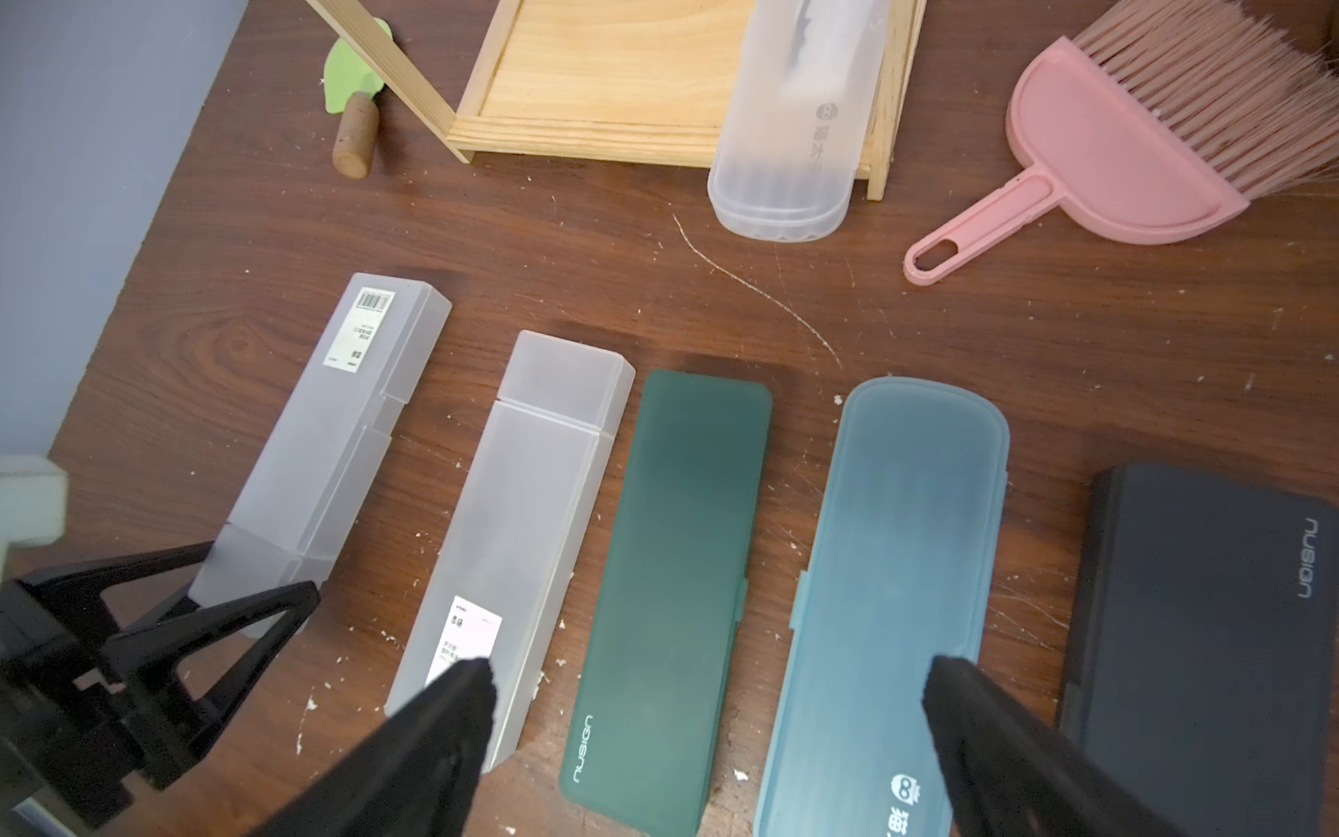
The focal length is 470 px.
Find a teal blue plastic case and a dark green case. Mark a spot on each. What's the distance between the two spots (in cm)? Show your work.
Teal blue plastic case: at (895, 582), depth ≈ 21.5 cm
Dark green case: at (671, 594), depth ≈ 23.1 cm
Offset in the image plane ≈ 10.3 cm
Depth offset = 23.1 − 21.5 = 1.6 cm
Straight-line distance = √(offset in the image plane² + depth offset²) = √(10.3² + 1.6²) = 10.4 cm
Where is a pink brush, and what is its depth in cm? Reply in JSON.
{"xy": [1174, 114], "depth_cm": 24.1}
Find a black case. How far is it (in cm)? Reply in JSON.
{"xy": [1201, 635], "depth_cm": 17.8}
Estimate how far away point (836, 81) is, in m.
0.252
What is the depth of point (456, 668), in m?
0.088
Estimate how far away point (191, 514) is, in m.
0.364
